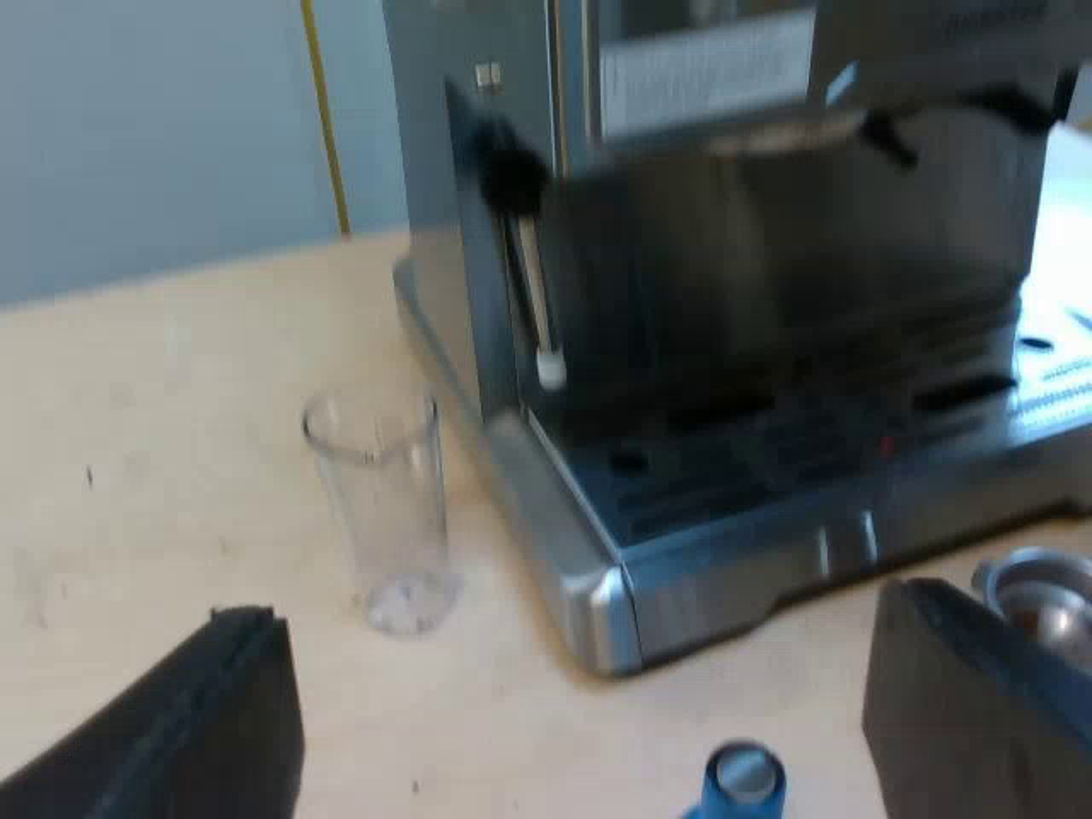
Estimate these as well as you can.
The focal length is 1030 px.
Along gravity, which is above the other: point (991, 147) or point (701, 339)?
point (991, 147)

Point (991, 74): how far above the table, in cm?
~22.5 cm

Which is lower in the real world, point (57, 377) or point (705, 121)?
point (57, 377)

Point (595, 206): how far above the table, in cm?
~15.1 cm

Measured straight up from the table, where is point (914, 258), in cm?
~8.2 cm

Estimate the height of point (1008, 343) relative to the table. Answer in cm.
~5.6 cm

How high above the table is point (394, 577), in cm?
~3.8 cm

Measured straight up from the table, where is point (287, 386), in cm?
~0.0 cm

